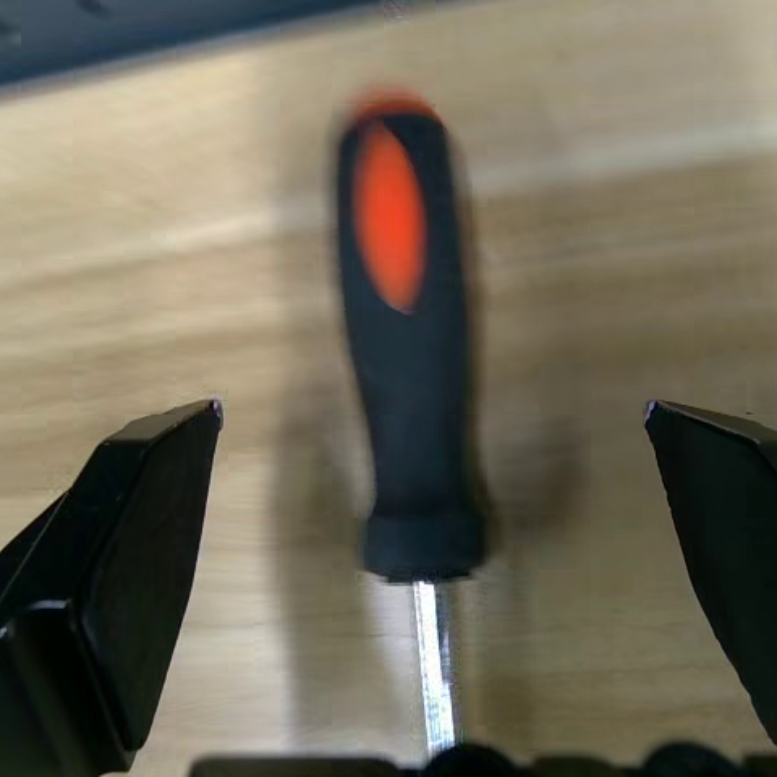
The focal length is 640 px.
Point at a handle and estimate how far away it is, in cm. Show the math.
Location: (410, 342)
Edge pixels: (349, 344), (471, 333)
Apparent size = √((471 − 349)² + (344 − 333)²) = 122 px
Physical size ≈ 2.4 cm
Depth = focal length × physical size ÷ apparent size = 640 × 2.4 ÷ 122 = 12.6 cm
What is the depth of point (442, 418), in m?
0.12
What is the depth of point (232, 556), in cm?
12.7
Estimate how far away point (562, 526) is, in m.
0.12
